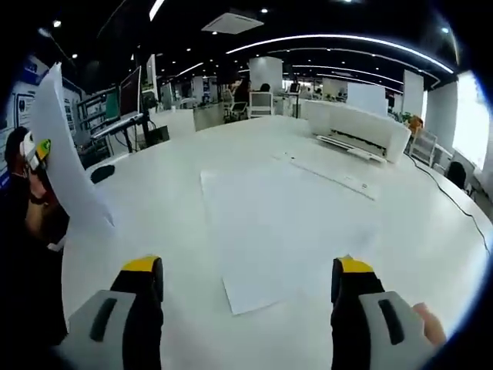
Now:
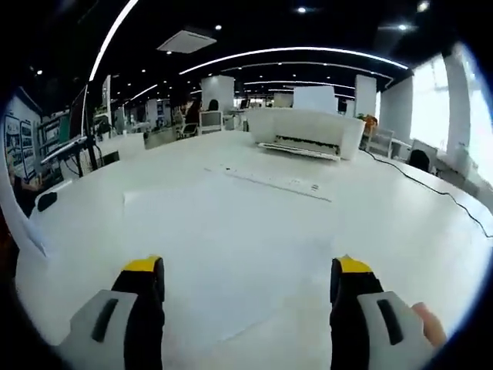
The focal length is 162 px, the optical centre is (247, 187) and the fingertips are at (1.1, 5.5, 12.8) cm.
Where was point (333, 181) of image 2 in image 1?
[378, 182]
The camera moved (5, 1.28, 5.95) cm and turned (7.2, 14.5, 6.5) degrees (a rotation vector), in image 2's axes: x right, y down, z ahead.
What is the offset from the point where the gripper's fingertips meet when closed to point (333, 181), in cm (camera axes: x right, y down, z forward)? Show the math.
In image 1: (378, 182)
Lens distortion: too large to triangulate
Depth ~ 31.8 cm
Right of the camera ~ 18.7 cm
Down from the camera ~ -1.2 cm
Offset = (right, down, depth) - fingertips = (18.7, -1.2, 31.8) - (1.1, 5.5, 12.8) = (17.6, -6.7, 19.0) cm
Between the fingers? no
